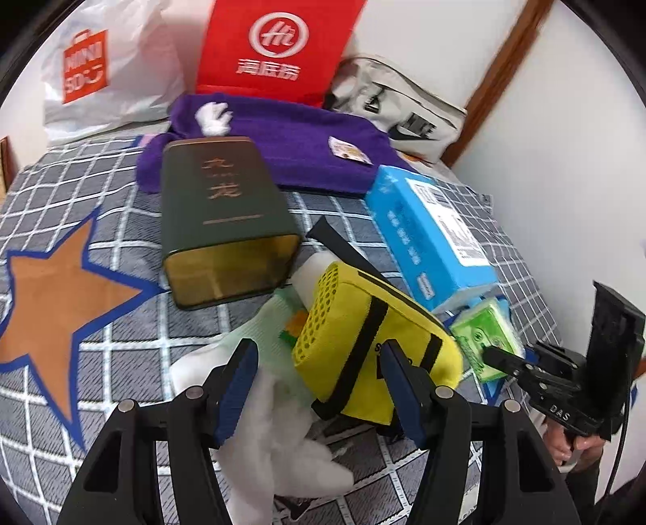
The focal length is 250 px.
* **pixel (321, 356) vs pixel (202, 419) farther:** Pixel (321, 356)
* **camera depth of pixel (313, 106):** 35.3 cm
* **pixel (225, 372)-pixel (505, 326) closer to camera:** Pixel (225, 372)
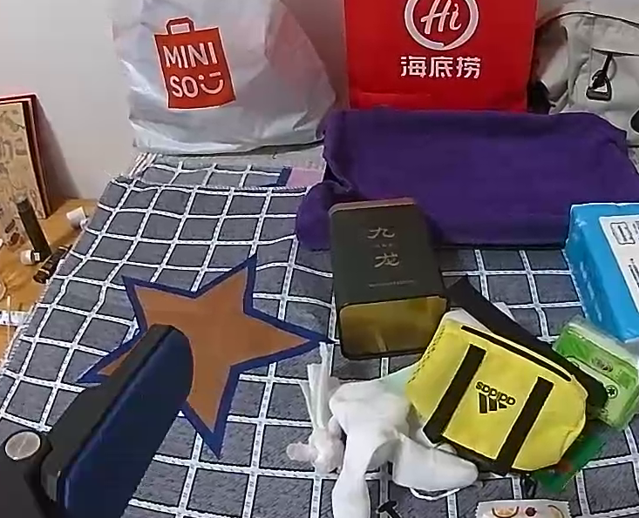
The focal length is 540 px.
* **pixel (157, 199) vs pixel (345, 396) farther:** Pixel (157, 199)
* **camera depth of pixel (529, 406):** 30.3 cm
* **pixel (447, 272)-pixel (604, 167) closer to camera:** Pixel (447, 272)
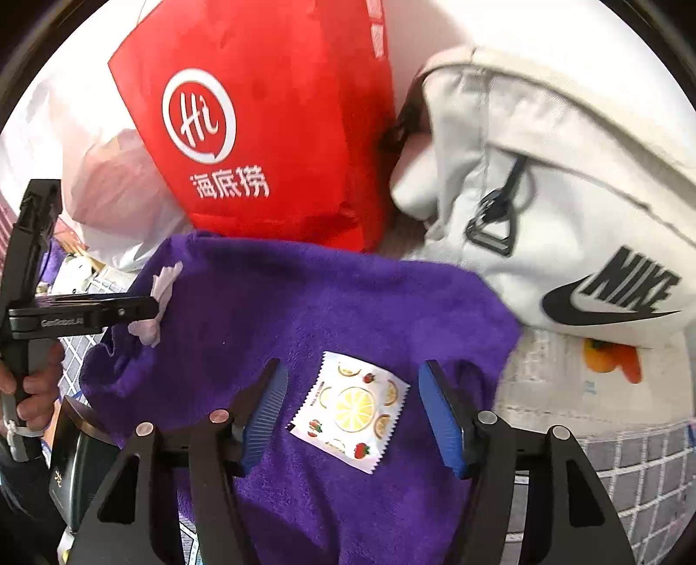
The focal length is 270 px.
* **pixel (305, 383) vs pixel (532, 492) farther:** Pixel (305, 383)
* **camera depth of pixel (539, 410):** 14.0 cm
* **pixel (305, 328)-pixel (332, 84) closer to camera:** Pixel (332, 84)
